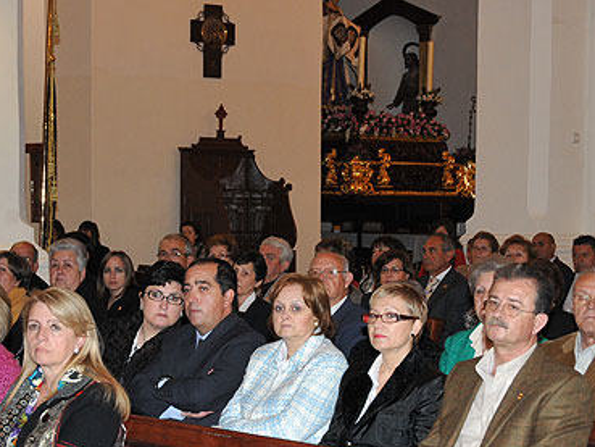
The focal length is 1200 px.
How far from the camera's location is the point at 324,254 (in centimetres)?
638

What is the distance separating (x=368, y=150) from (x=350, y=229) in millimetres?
1271

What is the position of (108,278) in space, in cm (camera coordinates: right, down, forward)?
(-108, 31, 685)

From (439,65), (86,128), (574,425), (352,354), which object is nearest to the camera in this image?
(574,425)

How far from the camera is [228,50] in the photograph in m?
13.5

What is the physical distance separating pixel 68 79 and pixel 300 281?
8.76 m

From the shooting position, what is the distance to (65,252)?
6965 millimetres

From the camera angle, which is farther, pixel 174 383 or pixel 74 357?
pixel 174 383

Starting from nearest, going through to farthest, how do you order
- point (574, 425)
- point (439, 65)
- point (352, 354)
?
point (574, 425) < point (352, 354) < point (439, 65)

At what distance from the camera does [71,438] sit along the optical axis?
11.1ft

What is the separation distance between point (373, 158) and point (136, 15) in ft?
16.2

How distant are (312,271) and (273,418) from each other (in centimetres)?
221

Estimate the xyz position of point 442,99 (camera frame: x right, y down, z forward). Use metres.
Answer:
(2.47, -2.11, 20.50)

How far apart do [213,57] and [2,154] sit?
5.79 m

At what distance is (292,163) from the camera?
14041 mm

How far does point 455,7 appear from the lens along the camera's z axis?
20.3m

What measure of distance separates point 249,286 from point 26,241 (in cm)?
204

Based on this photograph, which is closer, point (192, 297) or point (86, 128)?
point (192, 297)

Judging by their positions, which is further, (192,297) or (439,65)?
(439,65)

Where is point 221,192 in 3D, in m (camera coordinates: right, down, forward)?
(-0.83, -0.33, 13.11)

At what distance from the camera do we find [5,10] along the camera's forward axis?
7.81m

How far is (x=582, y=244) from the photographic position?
8.49 metres

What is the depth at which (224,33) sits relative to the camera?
13.4 m
